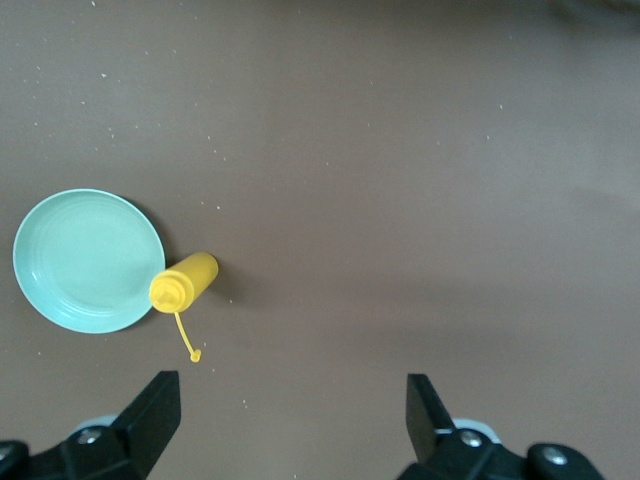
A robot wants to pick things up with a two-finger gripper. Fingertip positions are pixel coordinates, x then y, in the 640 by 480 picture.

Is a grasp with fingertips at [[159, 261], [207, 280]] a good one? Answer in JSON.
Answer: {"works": false, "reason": "slips"}

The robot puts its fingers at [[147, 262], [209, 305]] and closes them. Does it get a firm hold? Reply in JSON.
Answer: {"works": true}

